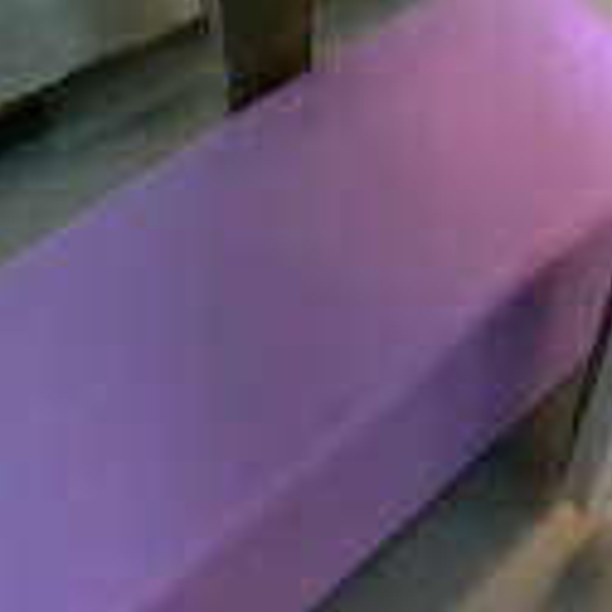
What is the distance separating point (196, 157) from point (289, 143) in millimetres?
17

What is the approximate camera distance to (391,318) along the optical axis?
120 millimetres

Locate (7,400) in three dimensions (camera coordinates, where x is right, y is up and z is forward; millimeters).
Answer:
(-45, -11, 118)

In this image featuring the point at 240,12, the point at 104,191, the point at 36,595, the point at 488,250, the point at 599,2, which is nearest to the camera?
the point at 36,595

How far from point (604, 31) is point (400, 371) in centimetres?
7.6

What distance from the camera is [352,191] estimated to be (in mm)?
135

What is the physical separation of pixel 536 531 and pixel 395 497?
0.096ft

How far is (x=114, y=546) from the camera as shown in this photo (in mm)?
104

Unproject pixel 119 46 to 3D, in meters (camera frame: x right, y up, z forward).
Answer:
(-0.047, 0.049, 0.205)

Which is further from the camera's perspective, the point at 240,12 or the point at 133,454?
the point at 240,12

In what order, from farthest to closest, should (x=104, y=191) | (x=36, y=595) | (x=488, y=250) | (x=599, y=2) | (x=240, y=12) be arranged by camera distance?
1. (x=599, y=2)
2. (x=104, y=191)
3. (x=240, y=12)
4. (x=488, y=250)
5. (x=36, y=595)

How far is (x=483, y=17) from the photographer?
15.8 cm

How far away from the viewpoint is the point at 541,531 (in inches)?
5.41

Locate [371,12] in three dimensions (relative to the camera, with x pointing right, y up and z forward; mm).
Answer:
(19, 62, 224)

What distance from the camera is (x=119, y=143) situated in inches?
7.99

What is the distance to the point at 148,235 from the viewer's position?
13.4 cm

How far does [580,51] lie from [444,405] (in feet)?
0.209

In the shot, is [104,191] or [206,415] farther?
[104,191]

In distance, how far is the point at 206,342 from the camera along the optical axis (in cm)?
12.1

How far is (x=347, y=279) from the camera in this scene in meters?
0.125

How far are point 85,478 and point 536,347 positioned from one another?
79 millimetres

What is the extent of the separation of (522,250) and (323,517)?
0.153 ft

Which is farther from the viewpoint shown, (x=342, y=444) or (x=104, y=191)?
(x=104, y=191)
